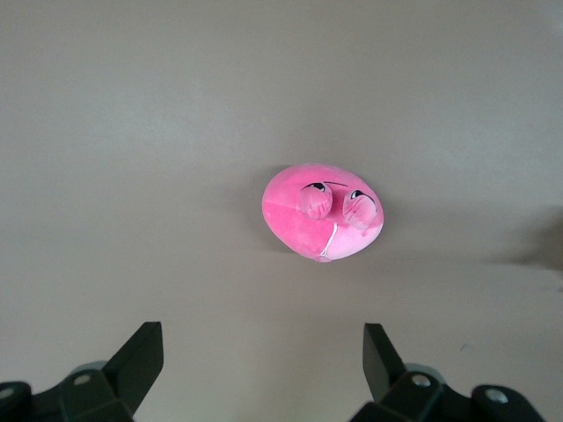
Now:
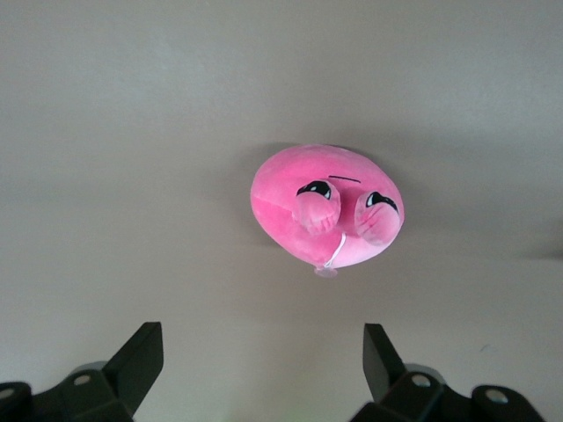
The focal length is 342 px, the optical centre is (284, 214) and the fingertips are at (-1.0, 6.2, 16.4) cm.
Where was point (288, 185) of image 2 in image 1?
[293, 189]
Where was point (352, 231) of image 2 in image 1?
[342, 222]
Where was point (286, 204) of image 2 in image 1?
[291, 203]
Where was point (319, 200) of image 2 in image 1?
[316, 191]
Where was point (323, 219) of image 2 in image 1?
[319, 204]
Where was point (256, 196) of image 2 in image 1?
[267, 201]
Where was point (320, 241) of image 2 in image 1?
[317, 232]
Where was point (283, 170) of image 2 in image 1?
[289, 180]
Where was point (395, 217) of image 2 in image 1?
[372, 205]
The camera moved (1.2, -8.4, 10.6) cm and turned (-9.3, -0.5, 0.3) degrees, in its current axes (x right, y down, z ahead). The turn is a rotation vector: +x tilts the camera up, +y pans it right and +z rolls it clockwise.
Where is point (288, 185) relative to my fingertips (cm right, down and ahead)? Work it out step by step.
In image 1: (293, 189)
Lens distortion: small
With the camera's turn undone = (293, 189) rotated by (9.3, 0.5, -0.3) degrees = (296, 132)
Shift in y = 132 − 185 = -53 px
Pixels from centre = 132 − 214 = -82 px
Depth = (focal length × move down − pixels from centre × move ahead) ÷ shift = (342 × (-8.4) − (-82) × 10.6) ÷ (-53) = (-2872.8 − (-869.2)) ÷ (-53) = -2003.6 ÷ (-53) = 37.8 cm
Right of the camera = (x − centre x) × depth ÷ focal length = (288 − 284) × 37.8 ÷ 342 = 0.4 cm
Down from the camera = (y − centre y) × depth ÷ focal length = (185 − 214) × 37.8 ÷ 342 = -3.2 cm
From the fingertips = (right, down, depth) − fingertips = (0.4, -3.2, 37.8) − (-1.0, 6.2, 16.4) = (1.4, -9.4, 21.4) cm
Would closing now pinch that exact spot? no
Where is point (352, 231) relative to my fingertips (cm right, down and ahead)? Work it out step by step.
In image 1: (342, 222)
Lens distortion: small
With the camera's turn undone = (342, 222) rotated by (9.3, 0.5, -0.3) degrees = (346, 166)
Shift in y = 166 − 231 = -65 px
Pixels from centre = 166 − 214 = -48 px
Depth = (focal length × move down − pixels from centre × move ahead) ÷ shift = (342 × (-8.4) − (-48) × 10.6) ÷ (-65) = (-2872.8 − (-508.8)) ÷ (-65) = -2364 ÷ (-65) = 36.4 cm
Right of the camera = (x − centre x) × depth ÷ focal length = (352 − 284) × 36.4 ÷ 342 = 7.2 cm
Down from the camera = (y − centre y) × depth ÷ focal length = (231 − 214) × 36.4 ÷ 342 = 1.8 cm
From the fingertips = (right, down, depth) − fingertips = (7.2, 1.8, 36.4) − (-1.0, 6.2, 16.4) = (8.2, -4.4, 20.0) cm
Would closing now pinch that exact spot? no
